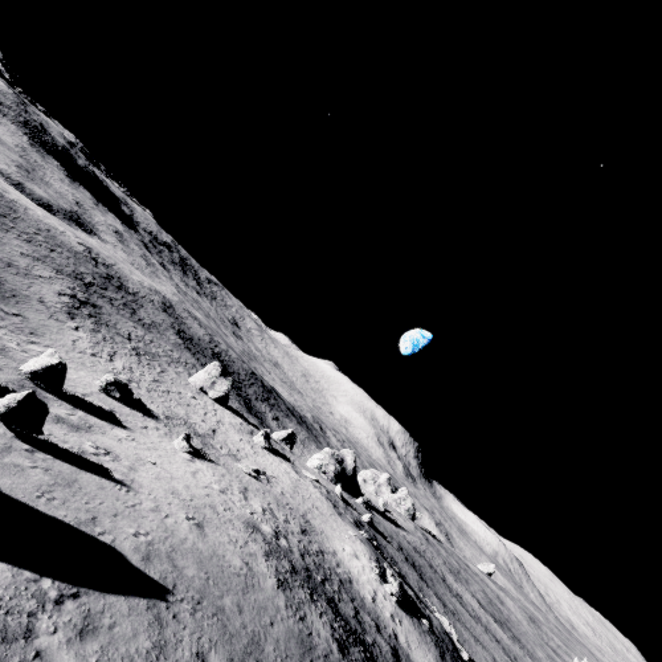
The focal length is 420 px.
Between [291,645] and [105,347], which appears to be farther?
[105,347]

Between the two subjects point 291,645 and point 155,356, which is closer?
point 291,645

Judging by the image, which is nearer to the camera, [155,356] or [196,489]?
[196,489]

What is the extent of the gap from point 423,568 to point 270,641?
195ft

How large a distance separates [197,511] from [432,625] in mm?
25534

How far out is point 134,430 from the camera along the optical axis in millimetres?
29139

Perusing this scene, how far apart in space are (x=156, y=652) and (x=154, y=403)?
3378 centimetres

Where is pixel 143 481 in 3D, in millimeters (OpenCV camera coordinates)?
(-8373, 6851, 19307)

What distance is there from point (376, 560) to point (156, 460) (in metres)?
22.0

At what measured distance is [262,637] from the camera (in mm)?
13387

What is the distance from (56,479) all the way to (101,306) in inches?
2097

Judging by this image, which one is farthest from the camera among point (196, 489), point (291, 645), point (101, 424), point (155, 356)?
point (155, 356)

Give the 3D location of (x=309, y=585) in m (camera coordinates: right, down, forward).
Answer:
(-1.10, 13.15, 21.09)

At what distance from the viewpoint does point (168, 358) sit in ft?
218

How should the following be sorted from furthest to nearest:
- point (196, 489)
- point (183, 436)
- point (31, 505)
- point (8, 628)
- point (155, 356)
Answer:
point (155, 356) → point (183, 436) → point (196, 489) → point (31, 505) → point (8, 628)

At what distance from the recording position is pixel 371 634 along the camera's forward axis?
21.9m

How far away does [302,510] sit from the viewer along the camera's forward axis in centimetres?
3588

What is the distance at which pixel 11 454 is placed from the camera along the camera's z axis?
14.2 metres

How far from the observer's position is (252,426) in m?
63.6

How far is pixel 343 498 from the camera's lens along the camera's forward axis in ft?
193

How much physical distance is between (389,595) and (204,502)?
700 inches

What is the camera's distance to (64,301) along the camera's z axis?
52.1 m

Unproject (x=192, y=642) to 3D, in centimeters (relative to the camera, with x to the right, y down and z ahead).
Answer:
(-359, 817, 1084)
